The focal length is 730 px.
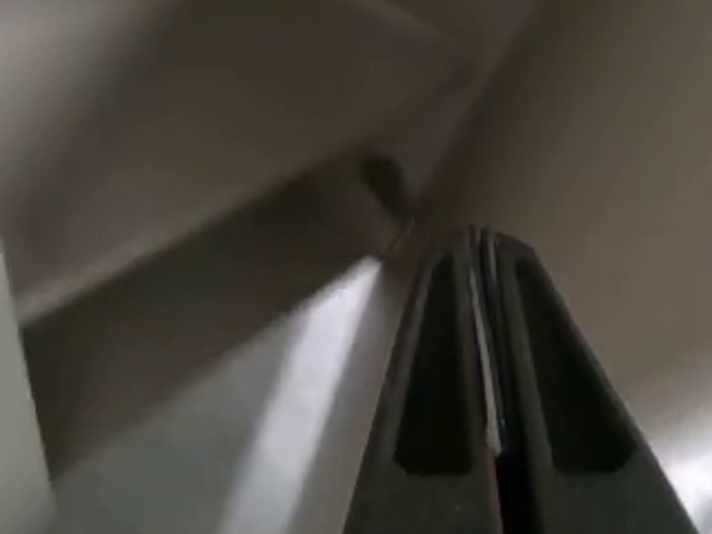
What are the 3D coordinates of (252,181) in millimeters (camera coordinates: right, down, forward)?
(-59, -50, 429)

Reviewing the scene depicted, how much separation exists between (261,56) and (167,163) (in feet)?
0.37

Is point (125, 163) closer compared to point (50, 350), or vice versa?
point (125, 163)

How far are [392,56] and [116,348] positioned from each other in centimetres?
34.8

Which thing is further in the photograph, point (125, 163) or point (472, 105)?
point (472, 105)

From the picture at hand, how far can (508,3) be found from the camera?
20.03 inches

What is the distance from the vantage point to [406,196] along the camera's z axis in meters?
0.69

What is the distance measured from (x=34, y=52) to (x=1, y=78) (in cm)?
2.9

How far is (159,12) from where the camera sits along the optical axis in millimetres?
484

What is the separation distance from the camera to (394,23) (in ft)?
1.79

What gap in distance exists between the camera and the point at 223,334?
0.69 meters

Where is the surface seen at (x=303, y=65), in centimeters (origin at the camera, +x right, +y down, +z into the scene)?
(-3.4, -13.5, 49.4)

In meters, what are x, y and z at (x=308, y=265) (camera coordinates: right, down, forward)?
(-0.048, -0.001, 0.765)

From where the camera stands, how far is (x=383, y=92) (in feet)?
1.64

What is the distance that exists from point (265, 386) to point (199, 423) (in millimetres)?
84

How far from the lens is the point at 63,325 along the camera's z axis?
0.65 meters

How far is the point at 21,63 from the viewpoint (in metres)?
0.43

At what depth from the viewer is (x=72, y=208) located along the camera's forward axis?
1.264 feet

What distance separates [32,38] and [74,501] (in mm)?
436

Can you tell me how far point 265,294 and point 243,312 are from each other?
31mm
